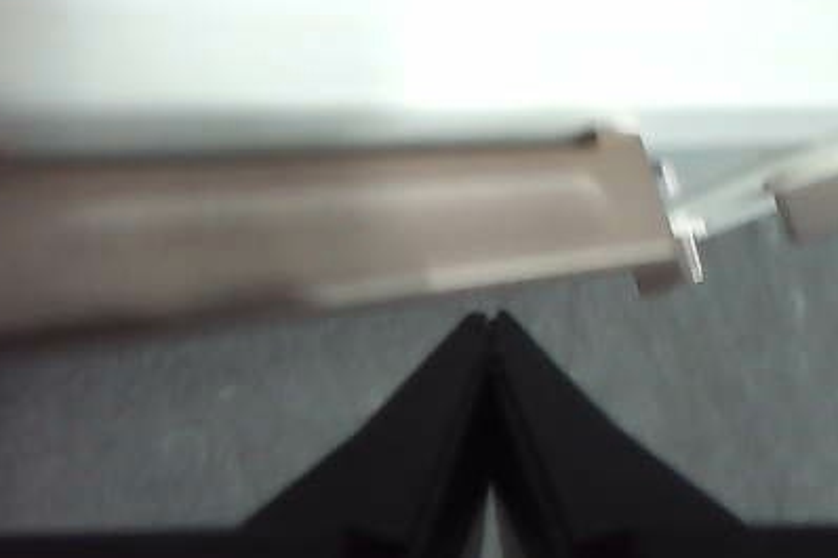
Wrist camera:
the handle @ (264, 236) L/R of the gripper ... left
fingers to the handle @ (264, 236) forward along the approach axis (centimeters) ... 2.3
